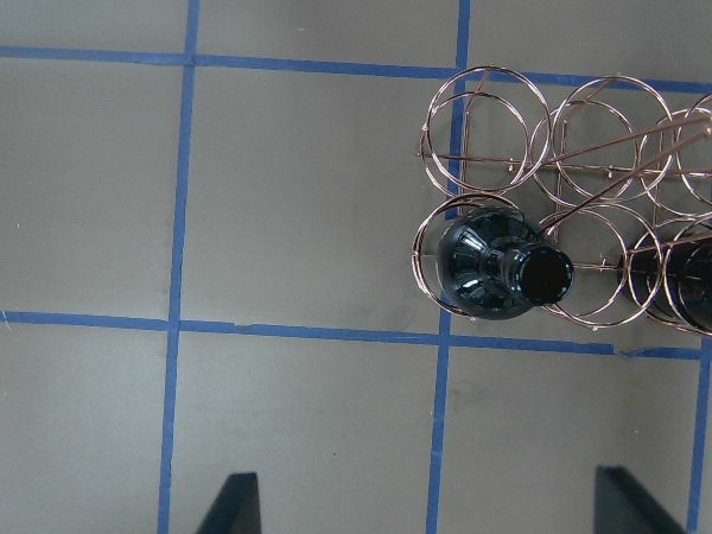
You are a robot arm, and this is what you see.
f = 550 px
camera-to-bottle at (481, 243) distance:
32.0 centimeters
alignment offset from the tool axis to the bottle at (481, 243):
Right: 4.5 centimeters / up: 6.4 centimeters
